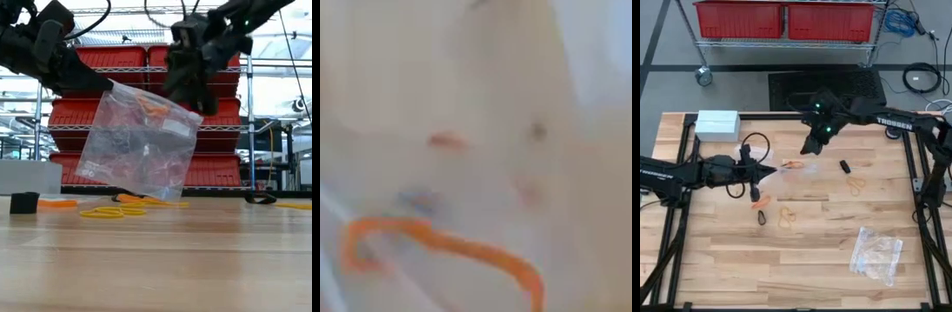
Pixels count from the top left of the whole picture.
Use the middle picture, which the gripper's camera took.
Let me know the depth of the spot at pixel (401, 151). 414 mm
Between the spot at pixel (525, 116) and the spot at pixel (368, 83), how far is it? 136 mm
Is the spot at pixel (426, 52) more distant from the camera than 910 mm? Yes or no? no
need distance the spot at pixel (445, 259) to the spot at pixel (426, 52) 130 mm
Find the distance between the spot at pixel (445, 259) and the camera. 371 mm
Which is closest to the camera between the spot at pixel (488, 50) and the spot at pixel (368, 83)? the spot at pixel (488, 50)
